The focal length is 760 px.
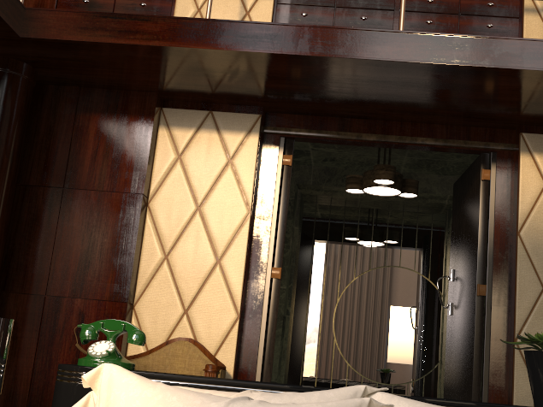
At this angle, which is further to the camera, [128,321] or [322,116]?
[322,116]

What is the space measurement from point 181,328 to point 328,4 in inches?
83.6

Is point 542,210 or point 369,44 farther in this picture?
point 542,210

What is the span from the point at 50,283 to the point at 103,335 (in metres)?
0.42

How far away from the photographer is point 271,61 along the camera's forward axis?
12.5 feet

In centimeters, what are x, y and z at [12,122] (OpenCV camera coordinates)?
(-138, -43, 412)

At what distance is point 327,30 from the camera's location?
3.72 m

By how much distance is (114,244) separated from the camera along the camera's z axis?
4.24 m

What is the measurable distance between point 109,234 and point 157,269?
33cm

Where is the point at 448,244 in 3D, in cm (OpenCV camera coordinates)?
(141, 32, 598)

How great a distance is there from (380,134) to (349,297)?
6.48ft

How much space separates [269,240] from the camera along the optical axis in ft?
14.5

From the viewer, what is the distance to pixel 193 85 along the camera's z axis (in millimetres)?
4264

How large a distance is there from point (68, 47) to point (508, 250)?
8.62 feet

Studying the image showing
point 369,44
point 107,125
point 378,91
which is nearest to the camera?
point 369,44

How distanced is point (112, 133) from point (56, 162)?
353mm

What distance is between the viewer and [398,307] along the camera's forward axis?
6004 millimetres

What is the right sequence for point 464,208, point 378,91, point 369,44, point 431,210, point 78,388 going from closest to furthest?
point 78,388 < point 369,44 < point 378,91 < point 464,208 < point 431,210

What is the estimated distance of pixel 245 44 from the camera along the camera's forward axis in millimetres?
3738

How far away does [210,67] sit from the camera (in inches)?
156

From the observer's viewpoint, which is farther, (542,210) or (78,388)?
(542,210)

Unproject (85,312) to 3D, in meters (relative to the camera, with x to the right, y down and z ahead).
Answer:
(-1.01, 0.59, 4.17)

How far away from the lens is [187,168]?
14.4 ft
